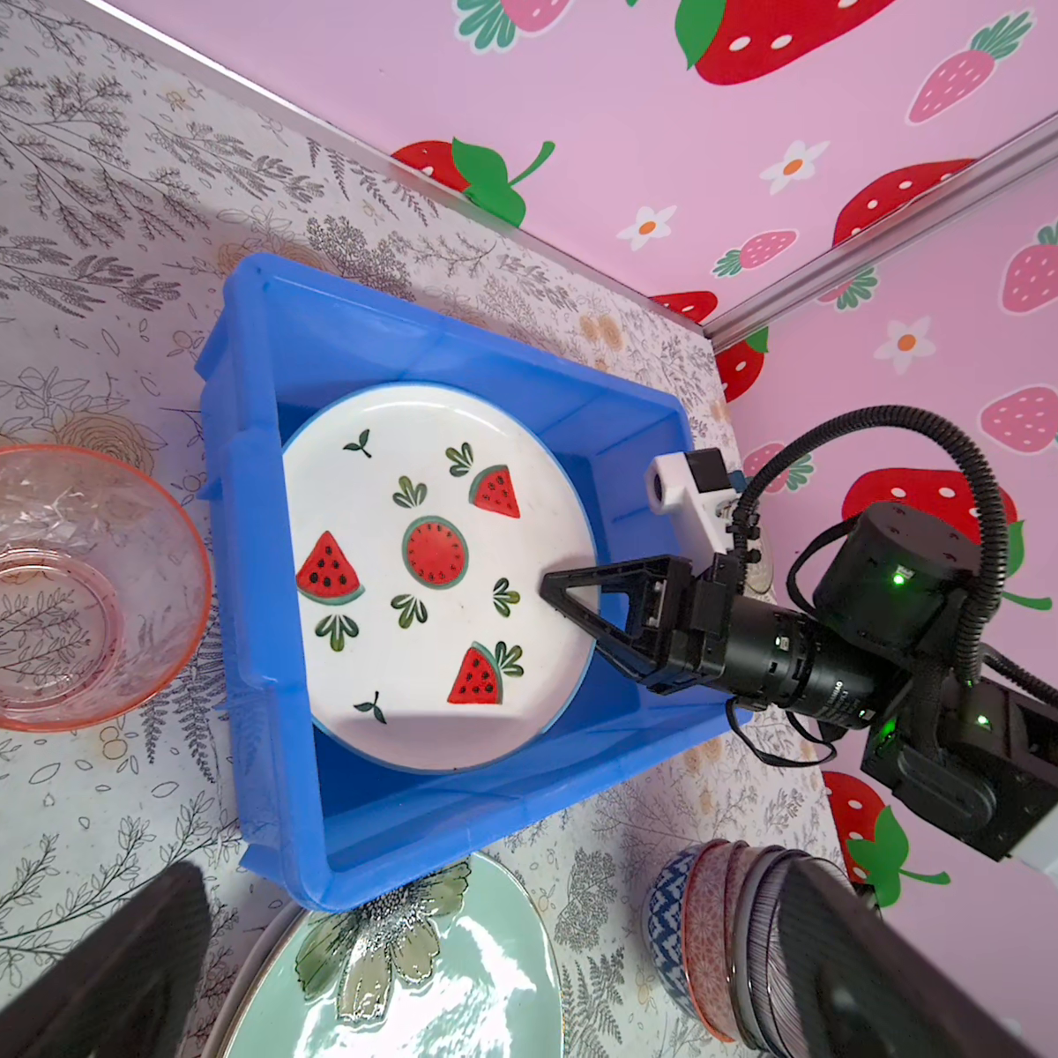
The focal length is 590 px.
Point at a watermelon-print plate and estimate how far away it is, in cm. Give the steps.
Pixel: (427, 578)
Edge pixels: (428, 385), (462, 768)
Size in the image = sqrt((462 - 428)^2 + (768 - 385)^2) = 385 px
Physical size ≈ 20.6 cm
Depth = focal length * physical size / size in the image = 590 * 20.6 / 385 = 31.6 cm
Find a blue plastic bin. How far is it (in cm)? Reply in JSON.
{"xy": [264, 549], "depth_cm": 22.0}
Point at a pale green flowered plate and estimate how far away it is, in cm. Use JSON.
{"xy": [409, 979], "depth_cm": 29.8}
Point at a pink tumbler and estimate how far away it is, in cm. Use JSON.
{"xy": [39, 587], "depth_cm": 25.2}
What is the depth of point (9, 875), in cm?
22.5
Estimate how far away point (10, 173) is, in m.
0.282
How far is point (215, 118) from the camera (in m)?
0.366
